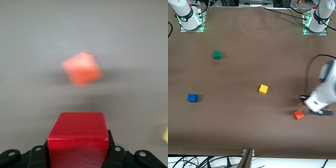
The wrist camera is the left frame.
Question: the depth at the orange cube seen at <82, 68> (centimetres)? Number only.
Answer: 26.1

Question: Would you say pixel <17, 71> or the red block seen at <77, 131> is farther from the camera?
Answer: pixel <17, 71>

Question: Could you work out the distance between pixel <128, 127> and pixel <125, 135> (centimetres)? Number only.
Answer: 2.1

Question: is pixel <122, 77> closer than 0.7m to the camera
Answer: yes

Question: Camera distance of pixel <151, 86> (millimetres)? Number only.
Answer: 313

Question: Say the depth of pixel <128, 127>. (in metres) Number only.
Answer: 0.333

